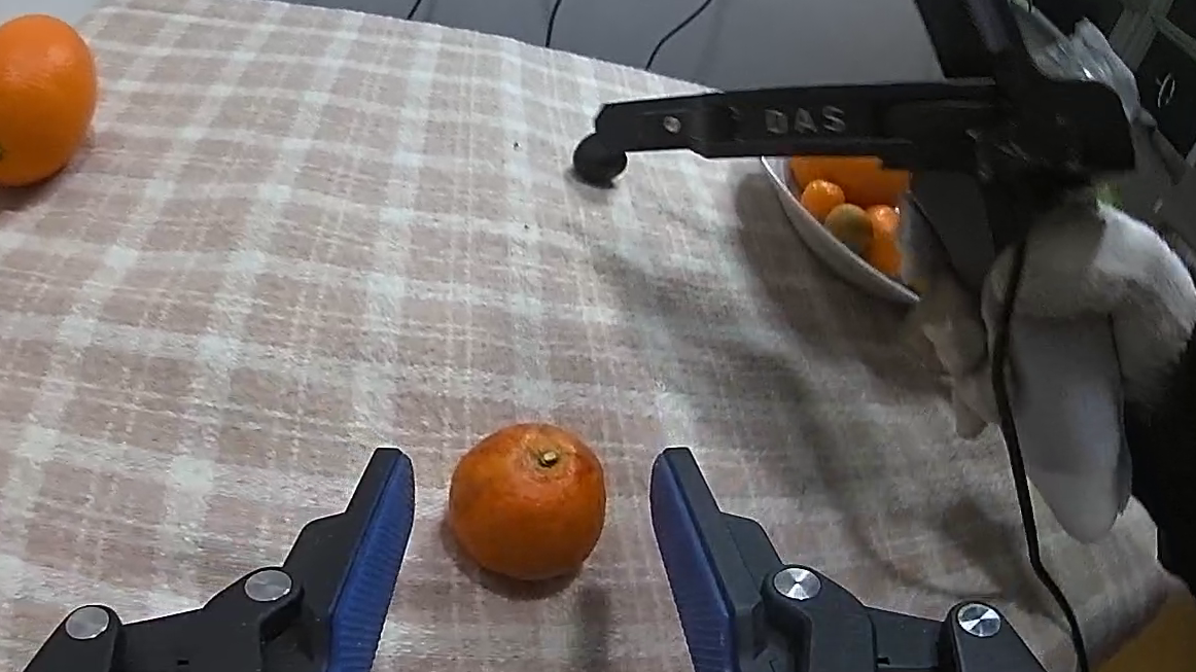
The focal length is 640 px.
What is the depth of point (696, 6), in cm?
54.8
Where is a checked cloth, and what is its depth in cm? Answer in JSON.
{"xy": [300, 253], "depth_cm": 20.7}
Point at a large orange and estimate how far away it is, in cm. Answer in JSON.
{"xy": [24, 99], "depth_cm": 16.4}
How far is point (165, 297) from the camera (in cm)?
17.7
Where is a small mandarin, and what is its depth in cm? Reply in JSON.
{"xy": [527, 498], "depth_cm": 13.6}
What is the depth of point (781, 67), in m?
0.599
